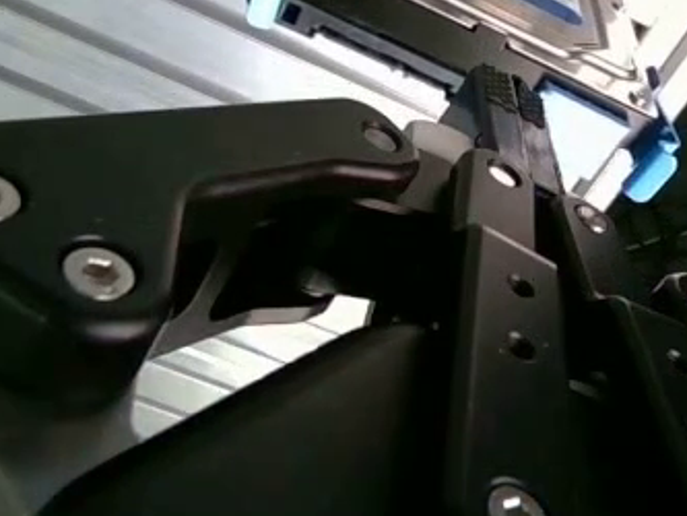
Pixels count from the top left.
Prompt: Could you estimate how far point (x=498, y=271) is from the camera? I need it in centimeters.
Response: Approx. 9.5 cm

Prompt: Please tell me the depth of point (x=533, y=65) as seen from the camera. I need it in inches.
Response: Approx. 7.8 in

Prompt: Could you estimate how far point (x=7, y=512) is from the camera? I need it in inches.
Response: Approx. 2.7 in

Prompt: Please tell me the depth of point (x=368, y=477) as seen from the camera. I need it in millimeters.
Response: Approx. 73 mm

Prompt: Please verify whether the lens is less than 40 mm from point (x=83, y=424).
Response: No

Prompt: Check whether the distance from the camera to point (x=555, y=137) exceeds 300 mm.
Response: No

